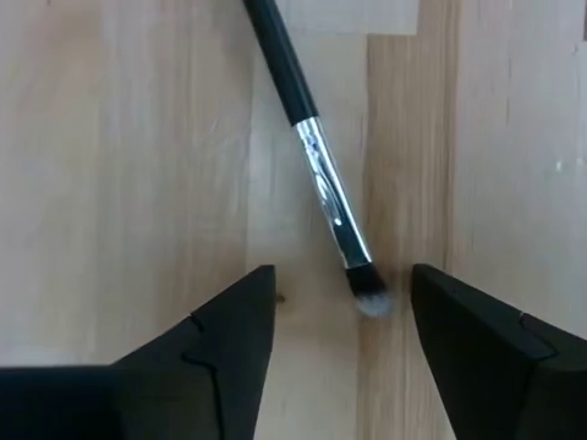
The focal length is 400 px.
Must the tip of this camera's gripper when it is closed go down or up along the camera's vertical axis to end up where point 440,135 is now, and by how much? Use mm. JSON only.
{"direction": "up", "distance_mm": 41}

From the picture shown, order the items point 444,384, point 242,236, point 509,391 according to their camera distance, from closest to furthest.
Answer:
1. point 509,391
2. point 444,384
3. point 242,236

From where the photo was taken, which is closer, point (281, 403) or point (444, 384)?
point (444, 384)

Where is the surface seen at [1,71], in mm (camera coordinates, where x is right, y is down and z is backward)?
(-84, -43, -118)

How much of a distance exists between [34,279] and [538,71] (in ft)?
0.497

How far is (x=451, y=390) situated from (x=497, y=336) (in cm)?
2.4

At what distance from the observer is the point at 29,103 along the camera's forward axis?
11.7 centimetres

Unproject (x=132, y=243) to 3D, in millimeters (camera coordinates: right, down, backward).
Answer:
(-45, 7, -114)

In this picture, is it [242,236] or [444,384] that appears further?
[242,236]

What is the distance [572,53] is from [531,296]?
0.065m

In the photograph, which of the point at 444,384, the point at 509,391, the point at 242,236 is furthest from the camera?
the point at 242,236

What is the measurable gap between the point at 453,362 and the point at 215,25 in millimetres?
104

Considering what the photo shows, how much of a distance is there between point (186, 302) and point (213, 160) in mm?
41

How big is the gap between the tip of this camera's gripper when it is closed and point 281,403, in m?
0.039

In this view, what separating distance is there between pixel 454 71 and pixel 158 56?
0.081 metres

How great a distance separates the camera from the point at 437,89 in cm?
10.3

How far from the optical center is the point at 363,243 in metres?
0.104

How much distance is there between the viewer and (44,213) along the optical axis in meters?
0.117

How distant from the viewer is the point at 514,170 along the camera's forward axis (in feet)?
0.334

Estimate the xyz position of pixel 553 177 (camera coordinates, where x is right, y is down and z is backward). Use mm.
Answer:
(69, -11, -100)

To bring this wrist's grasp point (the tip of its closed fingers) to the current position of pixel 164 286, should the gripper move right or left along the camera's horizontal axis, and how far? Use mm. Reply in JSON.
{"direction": "left", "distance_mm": 52}

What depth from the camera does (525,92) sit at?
3.96 inches

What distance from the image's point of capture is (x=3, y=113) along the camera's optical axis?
118mm

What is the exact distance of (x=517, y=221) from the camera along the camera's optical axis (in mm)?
102

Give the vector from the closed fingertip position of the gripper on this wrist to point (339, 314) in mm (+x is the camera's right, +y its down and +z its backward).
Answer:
(-3, 8, 0)

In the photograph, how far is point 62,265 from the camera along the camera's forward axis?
117 millimetres

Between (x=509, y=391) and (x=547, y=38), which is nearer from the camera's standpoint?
(x=509, y=391)
